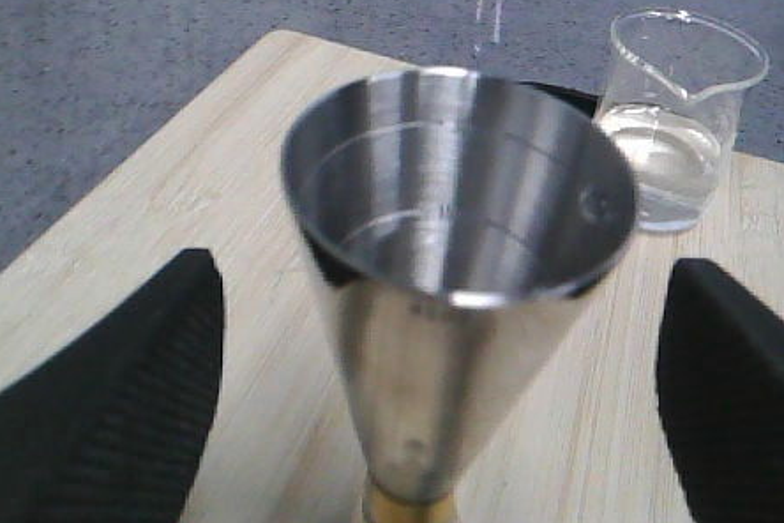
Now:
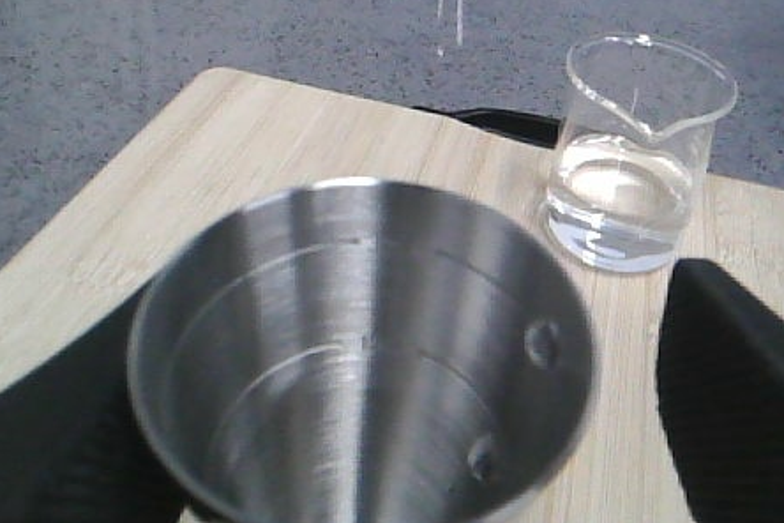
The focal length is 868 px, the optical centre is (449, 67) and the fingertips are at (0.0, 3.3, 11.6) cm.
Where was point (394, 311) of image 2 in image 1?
[469, 187]
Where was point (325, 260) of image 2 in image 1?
[419, 136]
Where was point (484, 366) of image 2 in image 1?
[540, 230]
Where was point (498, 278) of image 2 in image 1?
[555, 154]
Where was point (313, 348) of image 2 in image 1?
[404, 211]
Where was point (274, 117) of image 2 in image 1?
[333, 76]
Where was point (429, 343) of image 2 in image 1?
[495, 214]
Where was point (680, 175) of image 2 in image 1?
[710, 146]
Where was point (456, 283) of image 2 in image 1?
[520, 162]
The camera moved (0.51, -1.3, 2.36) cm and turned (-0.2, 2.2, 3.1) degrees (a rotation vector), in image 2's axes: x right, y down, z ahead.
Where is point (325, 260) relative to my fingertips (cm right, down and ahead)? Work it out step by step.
Same point in image 1: (419, 136)
Lens distortion: small
With the camera's turn undone = (419, 136) rotated by (0.2, -2.2, -3.1) degrees = (389, 136)
Parallax in y = 136 − 260 = -124 px
Pixels from centre = 136 − 67 = 69 px
Depth = (focal length × move down − pixels from centre × move ahead) ÷ parallax = (868 × (-1.3) − 69 × 2.36) ÷ (-124) = (-1128.4 − 162.84) ÷ (-124) = -1291.24 ÷ (-124) = 10.4 cm
Right of the camera = (x − centre x) × depth ÷ focal length = (325 − 449) × 10.4 ÷ 868 = -1.5 cm
Down from the camera = (y − centre y) × depth ÷ focal length = (260 − 67) × 10.4 ÷ 868 = 2.3 cm
Offset = (right, down, depth) − fingertips = (-1.5, 2.3, 10.4) − (0.0, 3.3, 11.6) = (-1.5, -1.0, -1.2) cm
Between the fingers? maybe
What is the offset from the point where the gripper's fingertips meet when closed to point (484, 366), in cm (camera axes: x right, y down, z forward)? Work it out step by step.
Same point in image 1: (540, 230)
Lens distortion: small
With the camera's turn undone = (540, 230) rotated by (0.2, -2.2, -3.1) degrees = (515, 222)
Parallax in y = 222 − 366 = -144 px
Pixels from centre = 222 − 67 = 155 px
Depth = (focal length × move down − pixels from centre × move ahead) ÷ parallax = (868 × (-1.3) − 155 × 2.36) ÷ (-144) = (-1128.4 − 365.8) ÷ (-144) = -1494.2 ÷ (-144) = 10.4 cm
Right of the camera = (x − centre x) × depth ÷ focal length = (484 − 449) × 10.4 ÷ 868 = 0.4 cm
Down from the camera = (y − centre y) × depth ÷ focal length = (366 − 67) × 10.4 ÷ 868 = 3.6 cm
Offset = (right, down, depth) − fingertips = (0.4, 3.6, 10.4) − (0.0, 3.3, 11.6) = (0.4, 0.3, -1.2) cm
Between the fingers? yes
